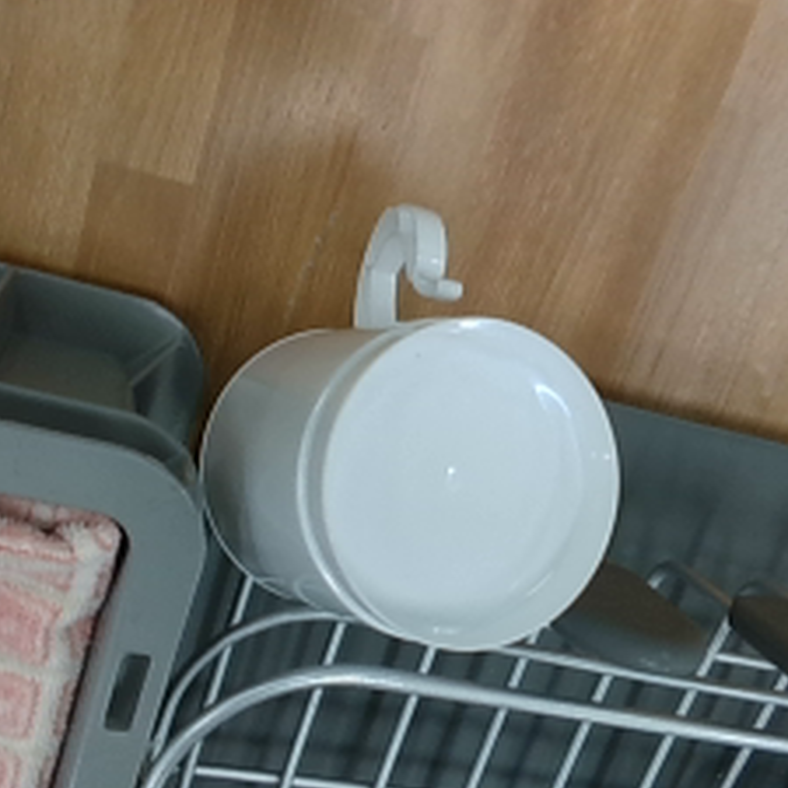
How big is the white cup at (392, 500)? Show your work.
Actual span ≈ 7.6 cm
Endpoints: (302, 599), (541, 338)
Span in the image = √((541 - 302)² + (599 - 338)²) = 354 px
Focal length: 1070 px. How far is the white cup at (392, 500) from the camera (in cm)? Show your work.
Depth = focal length · actual span / span in the image = 1070 · 7.6 / 354 = 23.0 cm
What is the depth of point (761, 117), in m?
0.337
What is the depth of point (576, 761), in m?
0.386
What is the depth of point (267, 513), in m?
0.227
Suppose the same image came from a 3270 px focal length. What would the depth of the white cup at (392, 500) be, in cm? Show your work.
Depth = focal length · actual span / span in the image = 3270 · 7.6 / 354 = 70.2 cm
